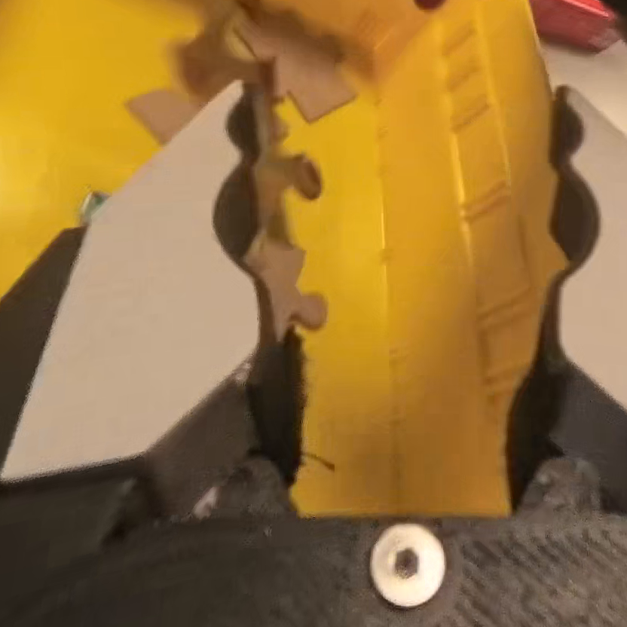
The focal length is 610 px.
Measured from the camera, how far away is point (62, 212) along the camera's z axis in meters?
0.218

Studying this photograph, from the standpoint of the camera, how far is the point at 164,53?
25.6cm

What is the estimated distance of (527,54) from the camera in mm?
231

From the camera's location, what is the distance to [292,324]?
0.822 ft

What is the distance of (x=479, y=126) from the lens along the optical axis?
0.247 metres

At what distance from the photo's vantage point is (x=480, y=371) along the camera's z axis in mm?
226

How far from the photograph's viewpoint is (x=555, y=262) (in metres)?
0.206

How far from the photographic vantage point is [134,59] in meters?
0.247

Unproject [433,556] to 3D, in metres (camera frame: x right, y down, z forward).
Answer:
(0.011, 0.020, 0.058)

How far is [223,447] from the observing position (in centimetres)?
7.7
